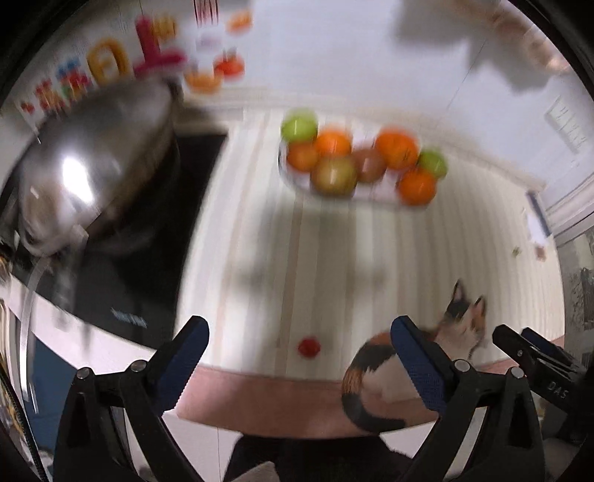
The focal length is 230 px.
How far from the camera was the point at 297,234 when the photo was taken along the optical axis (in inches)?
12.89

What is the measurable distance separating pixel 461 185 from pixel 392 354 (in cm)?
38.3

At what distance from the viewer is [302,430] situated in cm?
23.8

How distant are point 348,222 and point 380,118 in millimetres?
260

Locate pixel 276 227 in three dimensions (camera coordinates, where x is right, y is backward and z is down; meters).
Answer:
(-0.033, -0.329, -0.037)

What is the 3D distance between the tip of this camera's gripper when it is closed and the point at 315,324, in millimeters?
170

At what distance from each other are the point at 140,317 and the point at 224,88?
0.447 meters

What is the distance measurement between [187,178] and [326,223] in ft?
0.813

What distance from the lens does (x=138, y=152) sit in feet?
0.589

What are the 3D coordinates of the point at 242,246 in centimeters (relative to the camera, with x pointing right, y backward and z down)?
(-8.1, -31.7, -0.9)

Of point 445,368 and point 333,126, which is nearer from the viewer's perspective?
point 445,368

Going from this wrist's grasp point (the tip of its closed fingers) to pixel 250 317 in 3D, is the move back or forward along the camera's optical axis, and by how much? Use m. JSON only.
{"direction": "forward", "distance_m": 0.155}

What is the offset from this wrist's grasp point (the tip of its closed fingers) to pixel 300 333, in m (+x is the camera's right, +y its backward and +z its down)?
(0.002, -0.153, 0.071)

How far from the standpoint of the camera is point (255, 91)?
1.216 feet

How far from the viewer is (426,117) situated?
0.374m

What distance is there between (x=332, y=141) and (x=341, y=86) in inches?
5.97

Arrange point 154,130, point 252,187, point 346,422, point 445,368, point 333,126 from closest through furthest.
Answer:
point 445,368 < point 154,130 < point 346,422 < point 252,187 < point 333,126

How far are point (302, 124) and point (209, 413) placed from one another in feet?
1.443

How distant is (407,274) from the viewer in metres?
0.317

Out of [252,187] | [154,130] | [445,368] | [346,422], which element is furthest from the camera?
[252,187]

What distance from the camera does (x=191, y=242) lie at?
1.028 feet

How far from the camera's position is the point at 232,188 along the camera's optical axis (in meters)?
0.347

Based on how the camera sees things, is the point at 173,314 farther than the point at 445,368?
Yes

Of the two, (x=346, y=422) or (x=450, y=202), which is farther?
(x=450, y=202)

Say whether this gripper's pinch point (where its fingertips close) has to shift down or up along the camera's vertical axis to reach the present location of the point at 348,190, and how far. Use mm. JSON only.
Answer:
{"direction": "up", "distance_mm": 117}

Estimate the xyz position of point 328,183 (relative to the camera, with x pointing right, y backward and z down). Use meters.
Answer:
(0.037, -0.281, -0.088)

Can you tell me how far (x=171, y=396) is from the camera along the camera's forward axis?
0.060 meters
